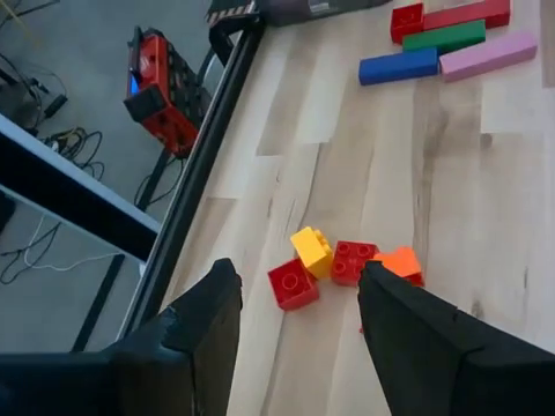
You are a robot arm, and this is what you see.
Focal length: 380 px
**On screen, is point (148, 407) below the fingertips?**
yes

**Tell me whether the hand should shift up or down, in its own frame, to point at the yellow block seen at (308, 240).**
down

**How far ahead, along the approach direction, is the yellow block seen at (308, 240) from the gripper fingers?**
about 18.0 cm

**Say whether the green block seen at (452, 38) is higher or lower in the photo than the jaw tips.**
higher

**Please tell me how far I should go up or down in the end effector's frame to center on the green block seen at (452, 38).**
up 9.0 cm

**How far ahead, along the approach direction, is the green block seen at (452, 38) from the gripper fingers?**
about 29.6 cm

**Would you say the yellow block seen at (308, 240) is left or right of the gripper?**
right

